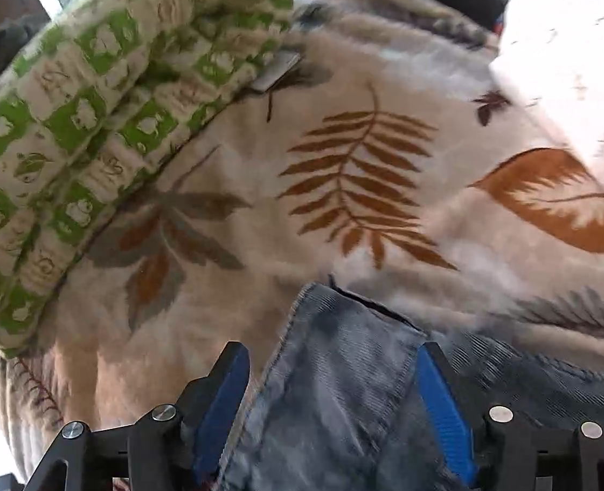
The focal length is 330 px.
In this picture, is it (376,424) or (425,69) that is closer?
(376,424)

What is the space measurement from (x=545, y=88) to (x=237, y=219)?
280 mm

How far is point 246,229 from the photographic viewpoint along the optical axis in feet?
0.742

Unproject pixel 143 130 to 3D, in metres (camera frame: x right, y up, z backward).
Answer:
(-0.130, 0.094, -0.236)

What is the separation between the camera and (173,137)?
0.844 feet

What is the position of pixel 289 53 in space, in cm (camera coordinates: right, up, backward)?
(-1.7, 20.4, -31.1)

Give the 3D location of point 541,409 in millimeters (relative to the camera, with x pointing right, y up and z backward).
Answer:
(130, -90, -130)

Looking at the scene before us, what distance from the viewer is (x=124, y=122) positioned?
22.8 centimetres

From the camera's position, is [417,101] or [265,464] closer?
[265,464]

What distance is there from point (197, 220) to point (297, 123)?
0.116 metres

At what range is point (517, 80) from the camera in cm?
22.6

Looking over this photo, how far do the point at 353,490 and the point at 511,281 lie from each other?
6.36 inches

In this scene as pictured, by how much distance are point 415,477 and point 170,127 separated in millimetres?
290

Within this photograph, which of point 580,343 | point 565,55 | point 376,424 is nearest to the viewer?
point 376,424

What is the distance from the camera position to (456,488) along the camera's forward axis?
99mm

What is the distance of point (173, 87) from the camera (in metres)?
0.245

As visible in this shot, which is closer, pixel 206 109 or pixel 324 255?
pixel 324 255

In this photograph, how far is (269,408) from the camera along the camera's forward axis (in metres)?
0.143

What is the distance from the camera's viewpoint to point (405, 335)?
14.6 cm

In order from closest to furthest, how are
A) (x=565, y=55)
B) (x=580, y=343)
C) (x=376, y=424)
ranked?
(x=376, y=424) < (x=580, y=343) < (x=565, y=55)

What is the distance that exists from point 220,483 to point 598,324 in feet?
0.860

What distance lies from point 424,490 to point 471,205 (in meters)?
0.185

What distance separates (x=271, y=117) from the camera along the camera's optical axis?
0.911 feet
